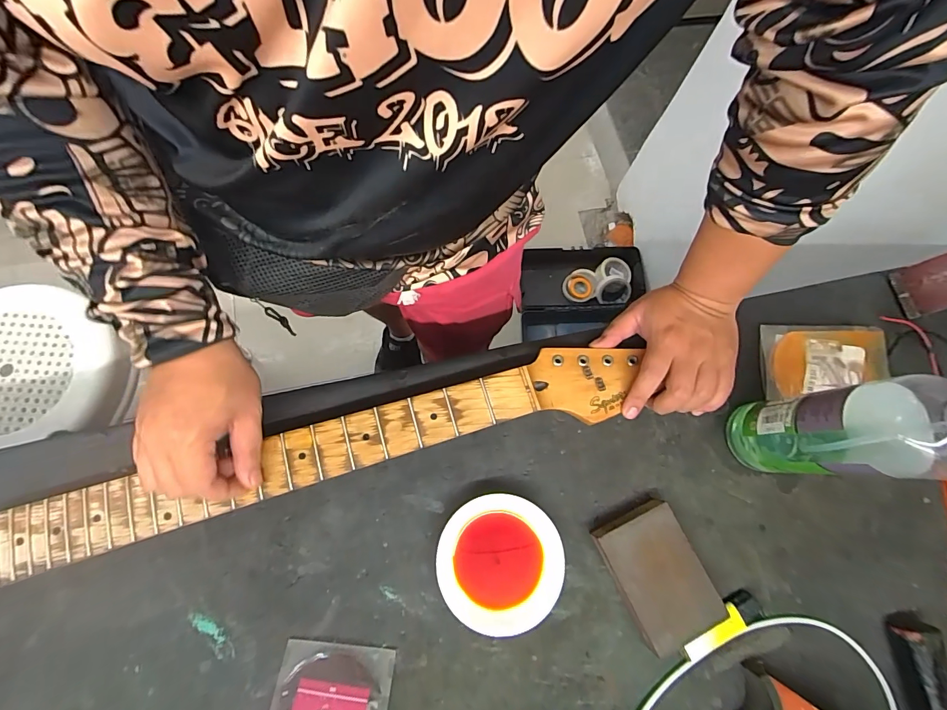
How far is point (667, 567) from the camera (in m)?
0.337
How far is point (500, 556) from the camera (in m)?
0.337
